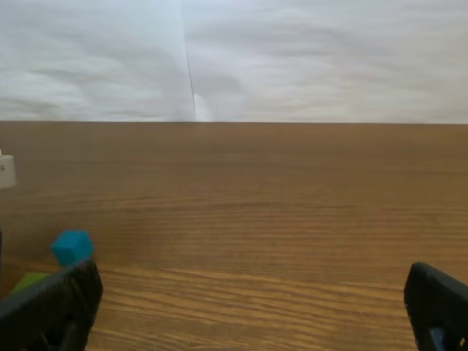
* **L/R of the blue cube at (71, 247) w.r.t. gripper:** Left.
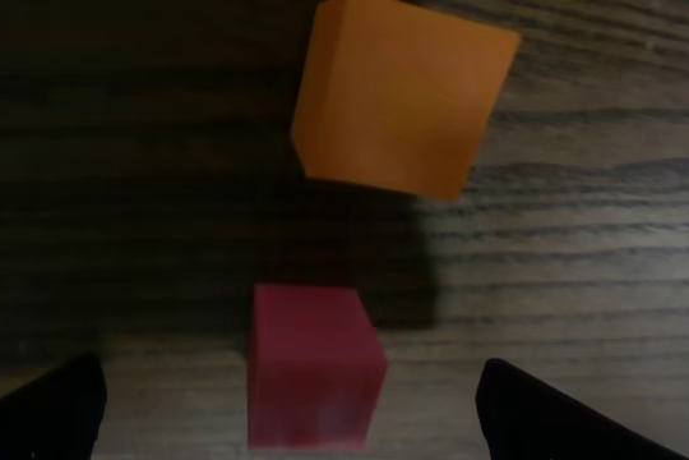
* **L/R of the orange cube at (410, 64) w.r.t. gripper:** Right.
